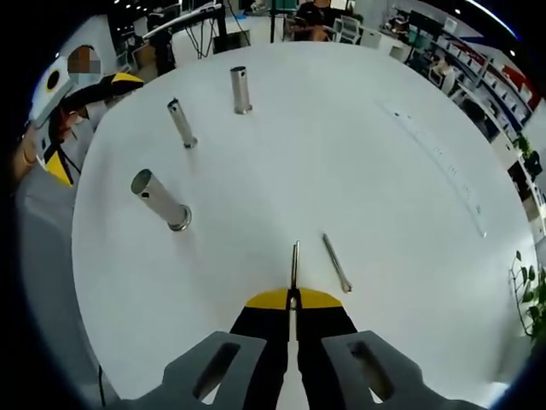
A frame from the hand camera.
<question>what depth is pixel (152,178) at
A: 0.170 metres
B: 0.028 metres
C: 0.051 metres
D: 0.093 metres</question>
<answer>D</answer>
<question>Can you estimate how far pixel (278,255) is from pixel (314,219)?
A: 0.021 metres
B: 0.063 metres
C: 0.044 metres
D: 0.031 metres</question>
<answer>C</answer>
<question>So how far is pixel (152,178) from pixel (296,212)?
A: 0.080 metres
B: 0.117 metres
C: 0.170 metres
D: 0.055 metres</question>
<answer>B</answer>
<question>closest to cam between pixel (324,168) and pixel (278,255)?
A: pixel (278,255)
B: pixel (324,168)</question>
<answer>A</answer>
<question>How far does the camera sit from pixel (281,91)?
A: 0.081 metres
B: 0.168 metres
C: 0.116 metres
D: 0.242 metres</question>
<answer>D</answer>
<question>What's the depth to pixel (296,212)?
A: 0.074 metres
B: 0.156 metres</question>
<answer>B</answer>
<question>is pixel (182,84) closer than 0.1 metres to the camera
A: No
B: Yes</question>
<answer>A</answer>
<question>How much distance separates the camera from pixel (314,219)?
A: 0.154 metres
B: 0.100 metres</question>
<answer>A</answer>
